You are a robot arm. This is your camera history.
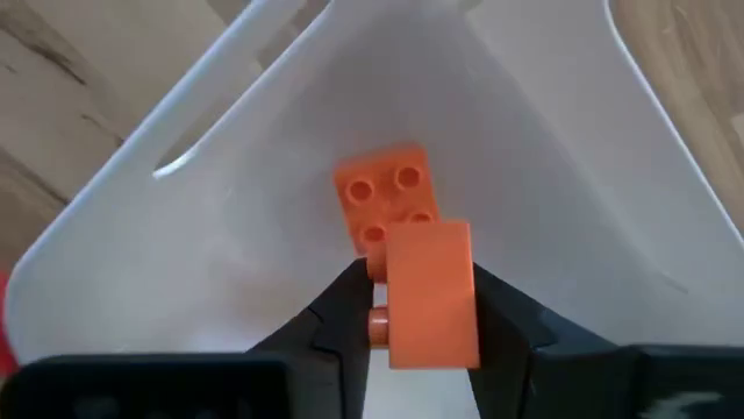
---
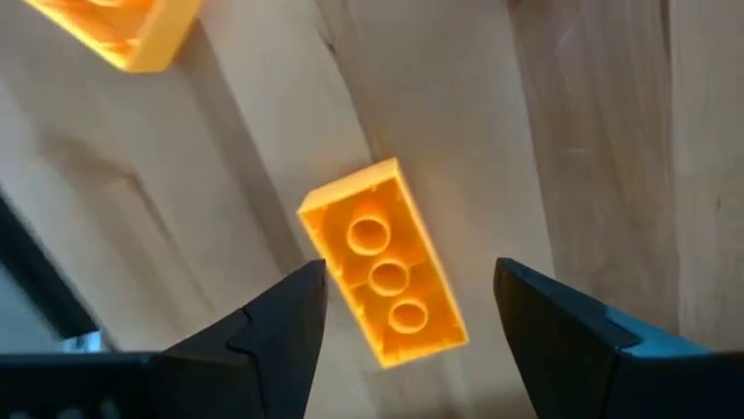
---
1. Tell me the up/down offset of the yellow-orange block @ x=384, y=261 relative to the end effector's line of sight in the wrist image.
Up: 1 millimetre.
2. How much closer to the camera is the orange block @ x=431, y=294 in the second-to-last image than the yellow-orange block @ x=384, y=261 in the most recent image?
33 millimetres.
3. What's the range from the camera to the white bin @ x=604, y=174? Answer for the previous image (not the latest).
Approximately 157 millimetres.
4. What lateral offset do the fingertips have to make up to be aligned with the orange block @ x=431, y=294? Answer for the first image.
Right: 1 millimetre.
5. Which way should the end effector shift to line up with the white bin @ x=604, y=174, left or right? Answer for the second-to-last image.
Right.
